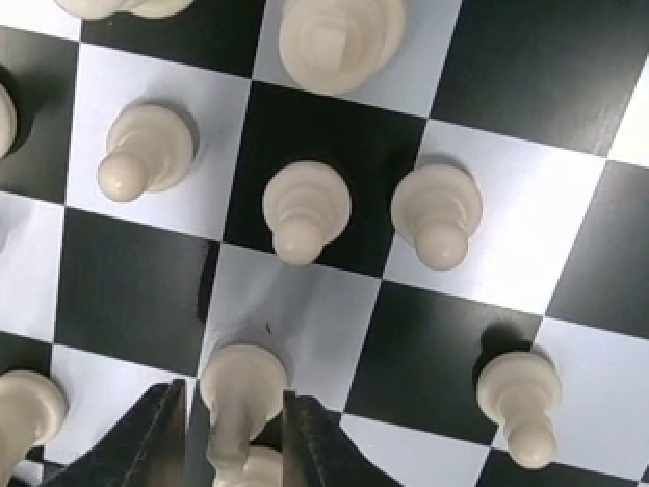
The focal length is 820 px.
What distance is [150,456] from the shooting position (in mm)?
104

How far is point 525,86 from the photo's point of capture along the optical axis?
142 millimetres

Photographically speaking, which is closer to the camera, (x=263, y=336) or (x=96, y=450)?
(x=96, y=450)

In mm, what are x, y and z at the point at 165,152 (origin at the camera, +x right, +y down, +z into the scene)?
(-28, -16, 141)

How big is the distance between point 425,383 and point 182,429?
55 millimetres

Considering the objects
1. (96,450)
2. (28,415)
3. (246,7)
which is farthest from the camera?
(28,415)

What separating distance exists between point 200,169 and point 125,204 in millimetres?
17

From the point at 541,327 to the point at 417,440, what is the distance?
0.035 meters

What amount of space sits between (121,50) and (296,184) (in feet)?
0.127

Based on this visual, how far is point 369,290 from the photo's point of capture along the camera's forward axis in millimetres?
157

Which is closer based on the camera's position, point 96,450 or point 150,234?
point 96,450

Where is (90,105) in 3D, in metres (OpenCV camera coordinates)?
(-0.043, -0.025, 0.147)

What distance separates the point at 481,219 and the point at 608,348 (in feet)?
0.119

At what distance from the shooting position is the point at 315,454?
105 millimetres

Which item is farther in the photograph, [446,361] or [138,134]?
[446,361]

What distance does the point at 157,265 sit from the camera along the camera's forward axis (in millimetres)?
158

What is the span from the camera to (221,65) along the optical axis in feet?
0.470

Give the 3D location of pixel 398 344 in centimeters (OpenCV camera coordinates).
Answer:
(1.4, 2.0, 16.1)

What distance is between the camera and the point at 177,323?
163 mm

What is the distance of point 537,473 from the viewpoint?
0.561 feet

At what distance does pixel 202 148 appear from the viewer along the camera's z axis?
0.149 meters

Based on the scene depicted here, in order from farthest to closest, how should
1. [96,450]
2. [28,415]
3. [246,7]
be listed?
[28,415] → [246,7] → [96,450]

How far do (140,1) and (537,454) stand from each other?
9.8 cm
